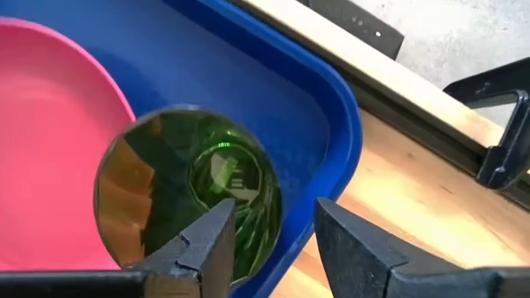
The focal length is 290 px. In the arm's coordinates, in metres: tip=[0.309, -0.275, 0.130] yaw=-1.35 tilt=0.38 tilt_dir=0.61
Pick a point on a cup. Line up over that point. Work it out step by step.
Cup: pixel (167, 178)
Going straight down, the gripper lands at: (281, 201)
Error right in the image ≈ -0.057 m
Error up in the image ≈ 0.009 m
Image right, in the arm's axes = (cos(yaw), sin(yaw)) = (cos(-1.35), sin(-1.35)) = (0.219, -0.976)
Image up, in the arm's axes = (-sin(yaw), cos(yaw)) = (0.976, 0.219)
Move = error right × image right + error up × image up = -0.057 × (0.219, -0.976) + 0.009 × (0.976, 0.219) = (-0.004, 0.058) m
Target = tip + move = (0.309, -0.275) + (-0.004, 0.058) = (0.305, -0.217) m
Length of the move = √((-0.004)² + 0.058²) = 0.058 m
Lined up to begin with (within 0.02 m)? 0.058 ≥ 0.02, so no
